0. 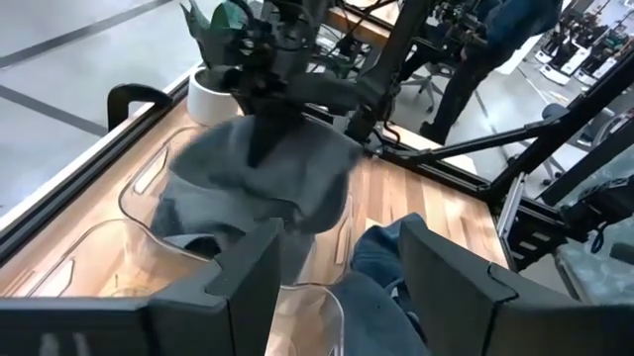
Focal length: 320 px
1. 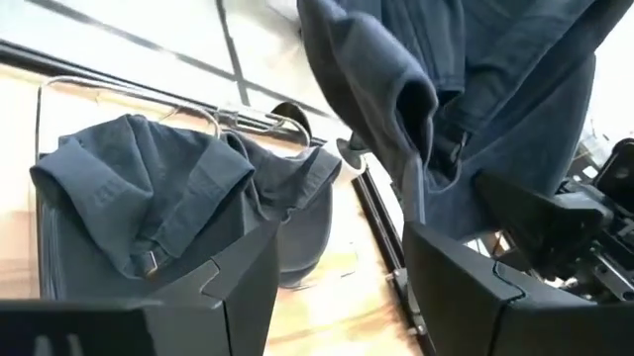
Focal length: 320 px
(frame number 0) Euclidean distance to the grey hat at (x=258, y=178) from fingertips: 27.5 cm
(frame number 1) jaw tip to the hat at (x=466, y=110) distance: 14.6 cm
